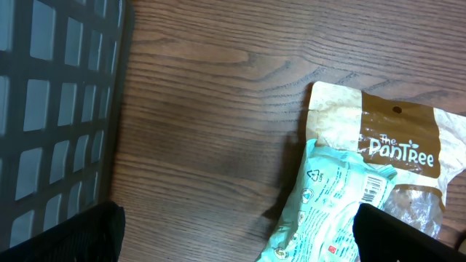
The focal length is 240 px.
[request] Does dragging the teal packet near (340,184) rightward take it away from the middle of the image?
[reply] yes
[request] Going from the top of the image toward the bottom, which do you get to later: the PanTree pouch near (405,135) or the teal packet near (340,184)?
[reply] the teal packet
